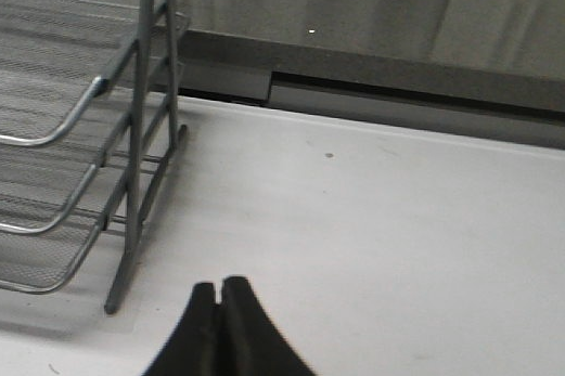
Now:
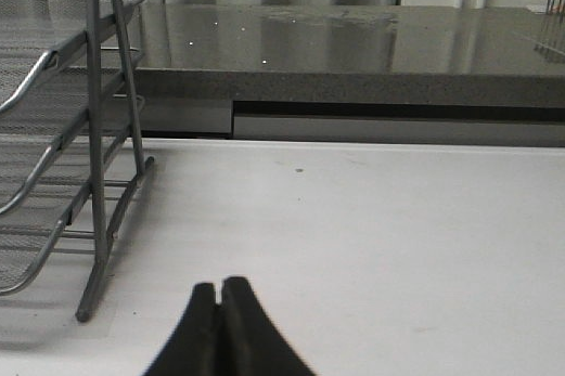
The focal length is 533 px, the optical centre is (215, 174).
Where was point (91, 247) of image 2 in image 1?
[122, 230]
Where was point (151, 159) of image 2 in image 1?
[184, 128]
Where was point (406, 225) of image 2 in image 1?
[426, 238]
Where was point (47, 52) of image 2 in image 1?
[97, 78]
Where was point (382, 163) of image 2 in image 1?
[414, 155]
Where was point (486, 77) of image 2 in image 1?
[540, 80]
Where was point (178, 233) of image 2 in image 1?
[204, 220]
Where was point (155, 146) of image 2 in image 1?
[190, 108]
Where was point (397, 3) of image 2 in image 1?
out of view
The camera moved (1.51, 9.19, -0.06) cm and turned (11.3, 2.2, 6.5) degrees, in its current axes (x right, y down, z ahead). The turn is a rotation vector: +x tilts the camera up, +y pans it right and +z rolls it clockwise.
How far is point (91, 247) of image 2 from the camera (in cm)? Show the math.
Match in image 1: (122, 230)
Lens distortion: small
Without the rotation = (122, 230) rotated by (-11.3, -2.2, -6.5) degrees = (110, 353)
Shift in y = 353 - 247 = 106 px
Pixels from centre = 353 - 174 = 179 px
Depth = (focal length * move down - pixels from centre * move ahead) / shift = (533 * 9.19 - 179 * (-0.06)) / 106 = (4898.27 - (-10.74)) / 106 = 4909.01 / 106 = 46.3 cm
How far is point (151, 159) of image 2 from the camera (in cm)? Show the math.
Match in image 1: (184, 128)
Lens distortion: small
Without the rotation = (184, 128) rotated by (-11.3, -2.2, -6.5) degrees = (164, 238)
Shift in y = 238 - 159 = 79 px
Pixels from centre = 238 - 174 = 64 px
Depth = (focal length * move down - pixels from centre * move ahead) / shift = (533 * 9.19 - 64 * (-0.06)) / 79 = (4898.27 - (-3.84)) / 79 = 4902.11 / 79 = 62.1 cm
